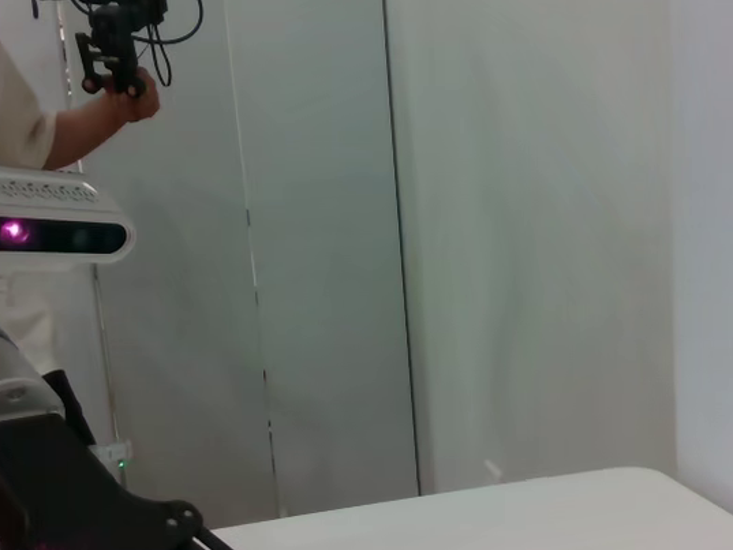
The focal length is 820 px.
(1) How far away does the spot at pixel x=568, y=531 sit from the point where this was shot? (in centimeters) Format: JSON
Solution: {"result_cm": 68.6}
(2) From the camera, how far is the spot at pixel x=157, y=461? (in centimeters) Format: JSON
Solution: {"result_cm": 196.1}
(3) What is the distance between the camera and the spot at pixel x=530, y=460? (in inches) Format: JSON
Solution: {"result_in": 53.5}
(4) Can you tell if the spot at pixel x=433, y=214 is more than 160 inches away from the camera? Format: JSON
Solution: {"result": false}
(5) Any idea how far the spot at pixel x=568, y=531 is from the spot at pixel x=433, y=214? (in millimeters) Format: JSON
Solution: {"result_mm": 1047}
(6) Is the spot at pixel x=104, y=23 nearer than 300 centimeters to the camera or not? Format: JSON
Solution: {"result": true}
